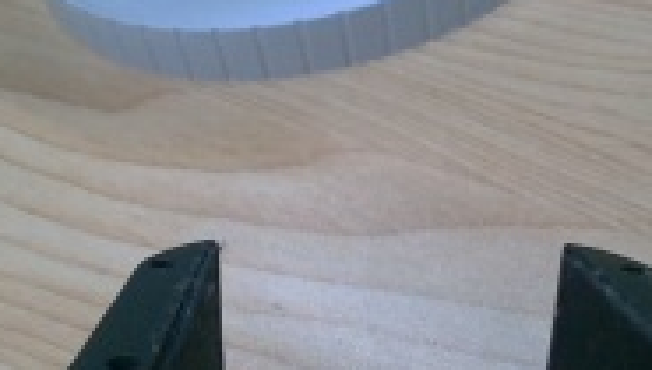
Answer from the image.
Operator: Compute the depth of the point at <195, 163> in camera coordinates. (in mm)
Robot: 177
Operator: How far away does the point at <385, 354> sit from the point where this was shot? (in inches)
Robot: 5
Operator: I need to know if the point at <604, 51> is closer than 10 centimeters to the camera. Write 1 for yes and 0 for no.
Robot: 0
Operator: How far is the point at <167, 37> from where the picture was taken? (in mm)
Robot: 192
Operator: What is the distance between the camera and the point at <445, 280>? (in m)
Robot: 0.14
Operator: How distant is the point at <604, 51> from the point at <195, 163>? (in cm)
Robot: 10
